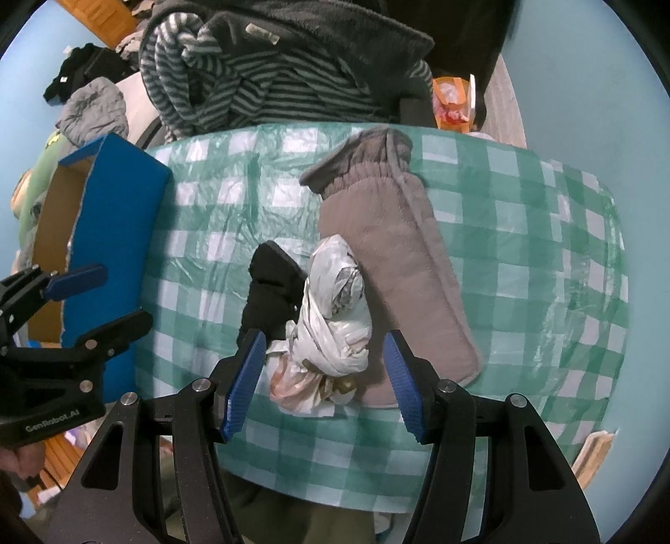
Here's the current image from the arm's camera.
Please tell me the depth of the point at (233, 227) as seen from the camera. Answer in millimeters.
~243 millimeters.
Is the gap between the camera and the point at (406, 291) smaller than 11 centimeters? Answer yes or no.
No.
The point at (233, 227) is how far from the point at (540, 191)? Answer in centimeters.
~31.7 centimeters.
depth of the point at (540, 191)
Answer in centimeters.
~18.5 centimeters.
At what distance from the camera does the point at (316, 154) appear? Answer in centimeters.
~23.6 centimeters.
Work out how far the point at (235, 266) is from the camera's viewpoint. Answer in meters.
~0.238 meters.
